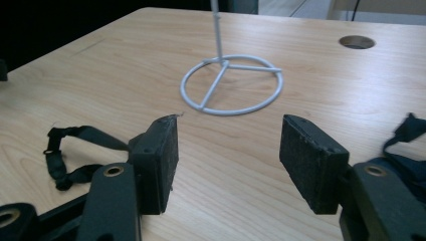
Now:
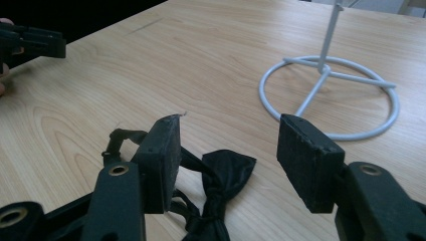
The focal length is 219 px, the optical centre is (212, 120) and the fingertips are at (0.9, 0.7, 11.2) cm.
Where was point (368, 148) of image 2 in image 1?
[257, 117]
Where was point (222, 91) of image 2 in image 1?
[151, 92]
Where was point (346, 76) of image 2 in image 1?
[247, 67]
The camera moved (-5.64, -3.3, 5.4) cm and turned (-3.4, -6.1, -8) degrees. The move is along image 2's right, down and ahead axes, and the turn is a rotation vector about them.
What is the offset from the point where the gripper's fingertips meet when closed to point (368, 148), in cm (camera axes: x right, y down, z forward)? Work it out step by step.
Same point in image 1: (257, 117)
Lens distortion: small
Corrected for the turn = (257, 117) rotated by (3.4, 6.1, 8) degrees = (283, 112)
Shift in x = 283 − 368 = -85 px
Pixels from centre = 283 − 212 = 71 px
Depth = (focal length × move right − pixels from centre × move ahead) / shift = (219 × (-5.64) − 71 × 5.4) / (-85) = (-1235.16 − 383.4) / (-85) = -1618.56 / (-85) = 19.0 cm
Right of the camera = (x − centre x) × depth / focal length = (368 − 212) × 19.0 / 219 = 13.5 cm
Down from the camera = (y − centre y) × depth / focal length = (148 − 120) × 19.0 / 219 = 2.4 cm
Offset = (right, down, depth) − fingertips = (13.5, 2.4, 19.0) − (0.9, 0.7, 11.2) = (12.6, 1.7, 7.8) cm
Is that point where the fingertips would close? no
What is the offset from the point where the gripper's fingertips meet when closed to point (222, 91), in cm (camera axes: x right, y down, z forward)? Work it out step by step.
Same point in image 1: (151, 92)
Lens distortion: small
Corrected for the turn = (151, 92) rotated by (3.4, 6.1, 8) degrees = (180, 73)
Shift in x = 180 − 222 = -42 px
Pixels from centre = 180 − 212 = -32 px
Depth = (focal length × move right − pixels from centre × move ahead) / shift = (219 × (-5.64) − (-32) × 5.4) / (-42) = (-1235.16 − (-172.8)) / (-42) = -1062.36 / (-42) = 25.3 cm
Right of the camera = (x − centre x) × depth / focal length = (222 − 212) × 25.3 / 219 = 1.2 cm
Down from the camera = (y − centre y) × depth / focal length = (91 − 120) × 25.3 / 219 = -3.4 cm
Offset = (right, down, depth) − fingertips = (1.2, -3.4, 25.3) − (0.9, 0.7, 11.2) = (0.3, -4.1, 14.1) cm
Is that point where the fingertips would close? no
